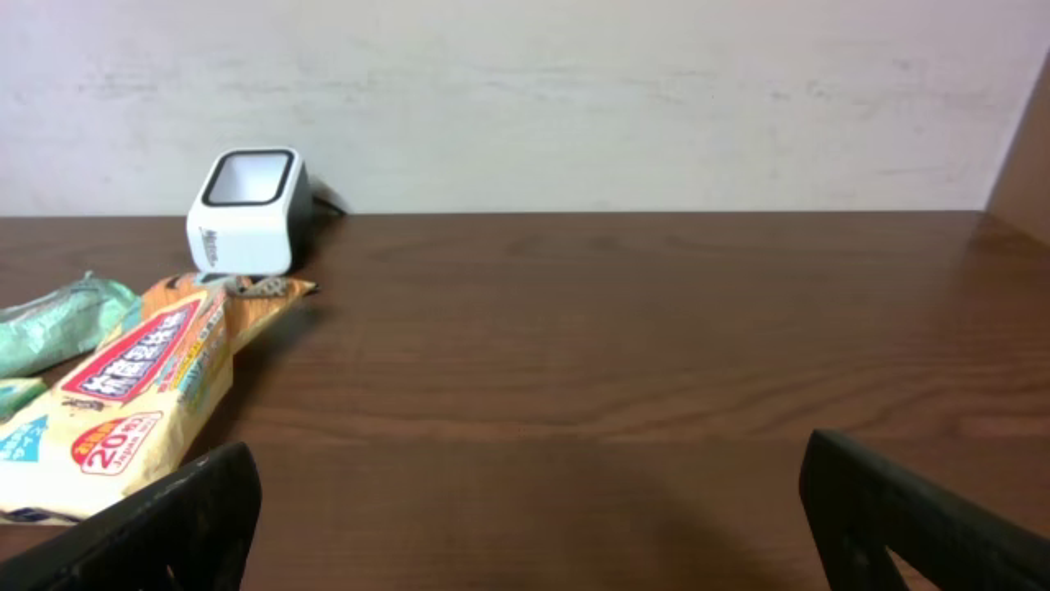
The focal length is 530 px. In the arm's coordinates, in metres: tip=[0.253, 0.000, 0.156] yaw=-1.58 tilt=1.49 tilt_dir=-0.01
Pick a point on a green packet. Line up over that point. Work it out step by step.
Green packet: pixel (53, 329)
Where the gripper would land: below the picture
Offset right in the picture ≈ -0.332 m
Offset up in the picture ≈ 0.241 m
Picture right, in the arm's axes = (cos(yaw), sin(yaw)) = (cos(-1.58), sin(-1.58)) = (-0.009, -1.000)
Picture up, in the arm's axes = (-sin(yaw), cos(yaw)) = (1.000, -0.009)
Move = offset right × picture right + offset up × picture up = -0.332 × (-0.009, -1.000) + 0.241 × (1.000, -0.009) = (0.244, 0.330) m
Target = tip + move = (0.253, 0.000) + (0.244, 0.330) = (0.497, 0.330) m
Distance to move = √(0.244² + 0.330²) = 0.410 m
Lined up already (within 0.02 m)? 0.410 ≥ 0.02, so no
